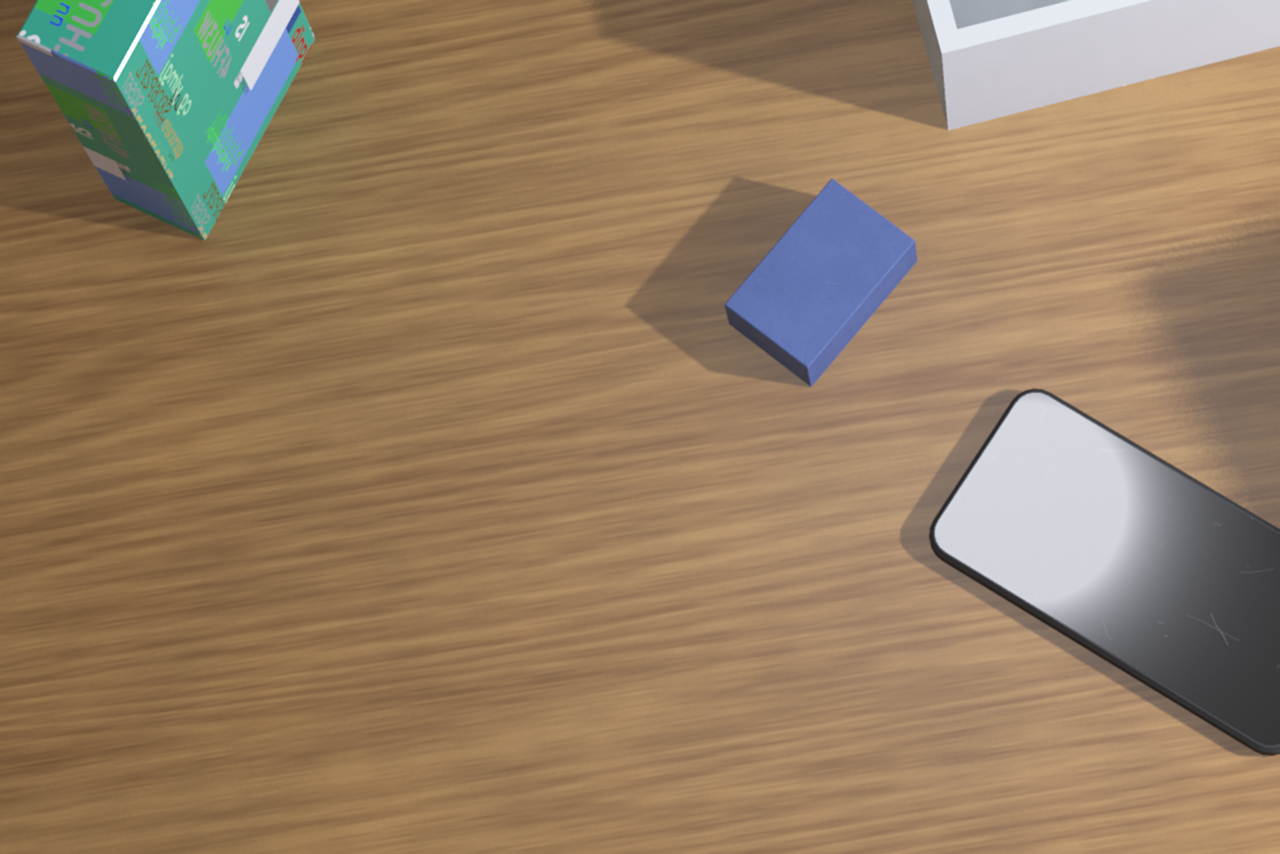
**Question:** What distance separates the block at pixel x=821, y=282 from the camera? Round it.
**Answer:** 1.6 meters

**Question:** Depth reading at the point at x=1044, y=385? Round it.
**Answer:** 1.6 meters

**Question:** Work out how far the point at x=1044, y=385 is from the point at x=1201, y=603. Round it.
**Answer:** 0.1 meters

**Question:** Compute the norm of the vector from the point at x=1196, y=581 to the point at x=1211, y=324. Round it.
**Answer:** 0.1 meters

